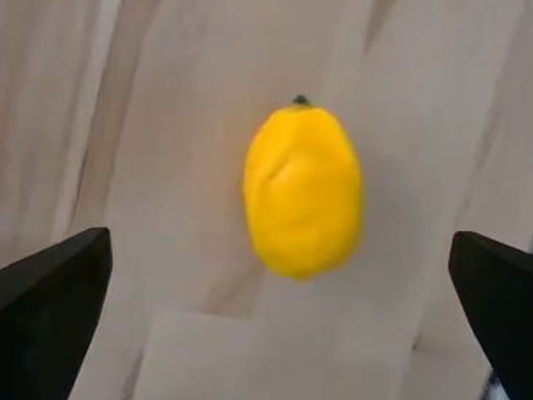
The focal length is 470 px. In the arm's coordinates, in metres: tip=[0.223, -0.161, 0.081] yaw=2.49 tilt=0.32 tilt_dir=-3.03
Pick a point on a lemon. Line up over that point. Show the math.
Lemon: pixel (302, 191)
Going straight down, the gripper lands at: (221, 187)
Error right in the picture ≈ 0.021 m
Error up in the picture ≈ 0.005 m
Picture right, in the arm's axes = (cos(yaw), sin(yaw)) = (cos(2.49), sin(2.49)) = (-0.795, 0.606)
Picture up, in the arm's axes = (-sin(yaw), cos(yaw)) = (-0.606, -0.795)
Move = error right × picture right + error up × picture up = 0.021 × (-0.795, 0.606) + 0.005 × (-0.606, -0.795) = (-0.020, 0.009) m
New position = tip + move = (0.223, -0.161) + (-0.020, 0.009) = (0.203, -0.152) m
Distance to move = √((-0.020)² + 0.009²) = 0.022 m
Already lined up (within 0.02 m)? 0.022 ≥ 0.02, so no
